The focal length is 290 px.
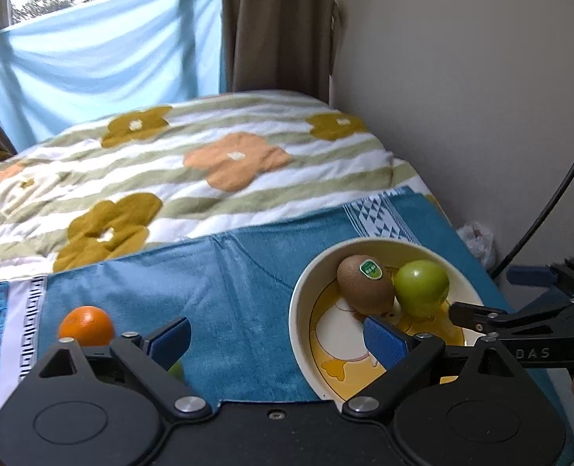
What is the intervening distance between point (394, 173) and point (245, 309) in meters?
0.65

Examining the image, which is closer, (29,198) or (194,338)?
(194,338)

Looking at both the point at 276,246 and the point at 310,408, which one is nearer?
the point at 310,408

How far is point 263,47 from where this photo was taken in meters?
1.16

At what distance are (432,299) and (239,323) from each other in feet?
0.59

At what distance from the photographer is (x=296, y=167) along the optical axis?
793 mm

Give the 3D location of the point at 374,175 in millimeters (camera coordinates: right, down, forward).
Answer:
(236, -156, 757)

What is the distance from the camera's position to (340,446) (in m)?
0.05

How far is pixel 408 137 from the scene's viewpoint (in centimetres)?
99.8

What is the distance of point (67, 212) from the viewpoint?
628 millimetres

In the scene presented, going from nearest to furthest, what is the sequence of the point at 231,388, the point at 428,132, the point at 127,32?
the point at 231,388 < the point at 428,132 < the point at 127,32

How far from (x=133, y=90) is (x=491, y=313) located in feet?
5.11

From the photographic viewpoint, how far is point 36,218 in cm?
60.3

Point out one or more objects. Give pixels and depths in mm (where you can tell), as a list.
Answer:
- wall (459,98): 727 mm
- striped floral quilt (234,165): 774 mm
- black cable (549,204)
- orange (85,326): 194 mm
- small green fruit (175,370)
- bowl (298,295): 244 mm

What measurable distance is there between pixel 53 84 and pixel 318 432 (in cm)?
163.3

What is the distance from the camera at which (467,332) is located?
24.6cm

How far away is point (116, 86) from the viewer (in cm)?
112.6

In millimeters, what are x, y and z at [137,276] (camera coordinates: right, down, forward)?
(-161, 45, 285)
